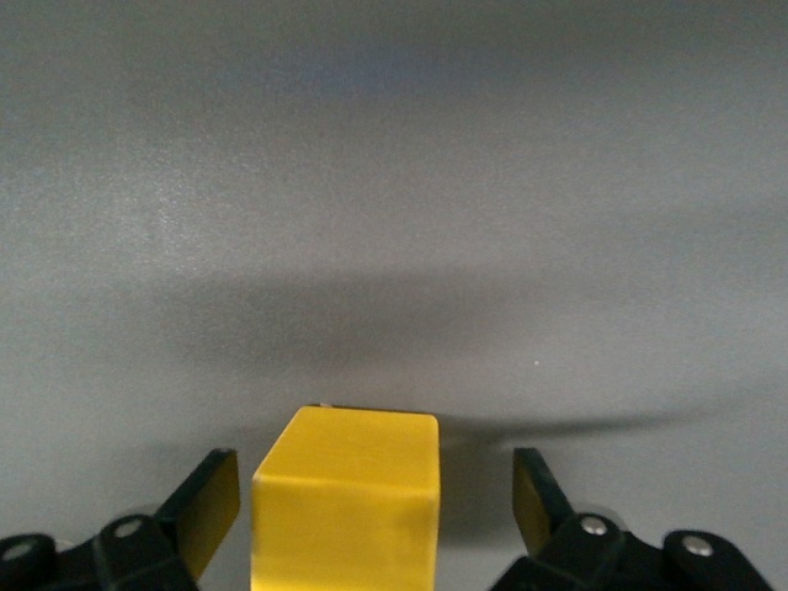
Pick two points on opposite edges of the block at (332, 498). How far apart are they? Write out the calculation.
Physical size ≈ 4.8 cm
Edge pixels: (251, 498), (440, 498)
Size in pixels = 440 - 251 = 189 px
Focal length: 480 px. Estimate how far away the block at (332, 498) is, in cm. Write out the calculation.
Depth = focal length * physical size / size in pixels = 480 * 4.8 / 189 = 12.2 cm
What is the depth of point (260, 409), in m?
0.172
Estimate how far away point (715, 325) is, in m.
0.159
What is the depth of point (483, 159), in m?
0.154
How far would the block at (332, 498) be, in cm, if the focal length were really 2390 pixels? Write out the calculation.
Depth = focal length * physical size / size in pixels = 2390 * 4.8 / 189 = 60.7 cm
